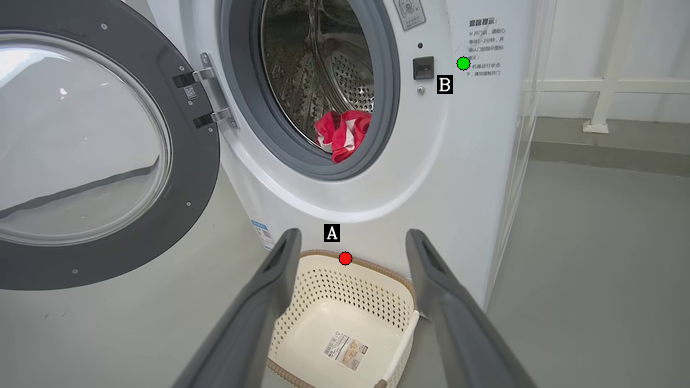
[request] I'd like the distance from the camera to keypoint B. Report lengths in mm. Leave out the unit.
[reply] 221
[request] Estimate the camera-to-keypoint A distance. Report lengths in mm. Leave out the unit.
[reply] 493
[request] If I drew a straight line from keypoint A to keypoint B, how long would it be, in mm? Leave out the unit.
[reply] 370
